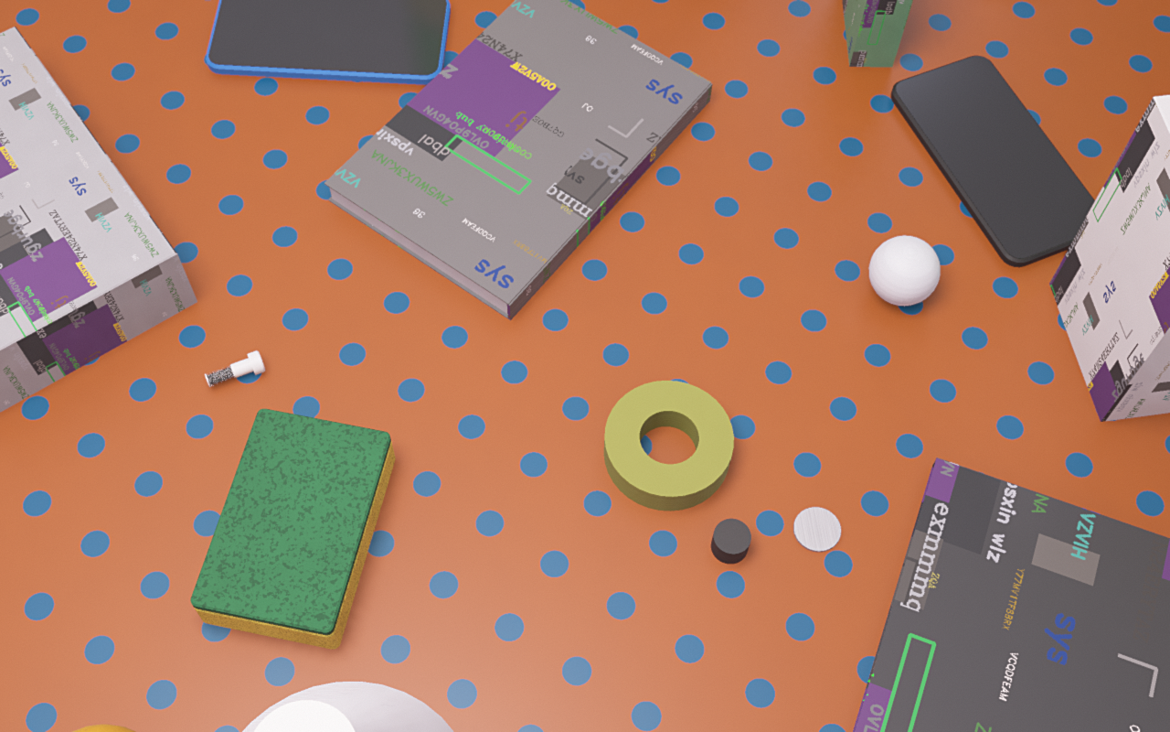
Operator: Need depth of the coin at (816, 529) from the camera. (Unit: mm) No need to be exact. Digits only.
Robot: 747
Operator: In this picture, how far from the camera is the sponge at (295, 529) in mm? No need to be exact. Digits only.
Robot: 714
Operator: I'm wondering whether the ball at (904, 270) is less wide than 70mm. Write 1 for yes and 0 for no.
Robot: 1
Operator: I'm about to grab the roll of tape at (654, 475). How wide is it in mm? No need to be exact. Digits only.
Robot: 68
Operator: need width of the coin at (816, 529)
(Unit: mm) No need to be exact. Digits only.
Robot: 25
